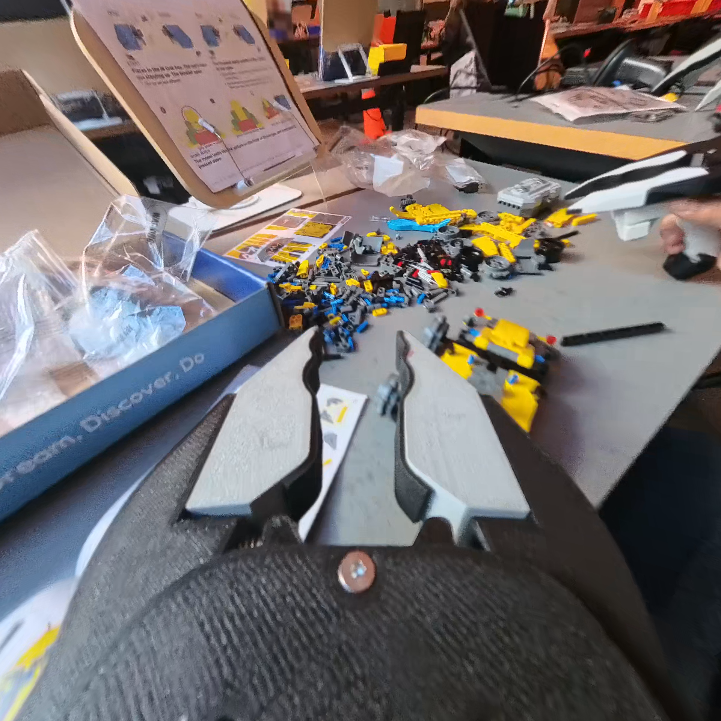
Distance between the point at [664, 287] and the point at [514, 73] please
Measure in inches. 32.5 inches.
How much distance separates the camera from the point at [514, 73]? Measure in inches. 31.7 inches.
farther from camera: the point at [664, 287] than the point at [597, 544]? Yes.
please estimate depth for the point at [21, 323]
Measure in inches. 8.9 inches.
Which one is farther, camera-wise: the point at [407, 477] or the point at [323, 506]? The point at [323, 506].
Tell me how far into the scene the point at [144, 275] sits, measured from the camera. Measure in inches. 12.3 inches.
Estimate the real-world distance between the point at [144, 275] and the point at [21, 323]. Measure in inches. 4.3 inches.
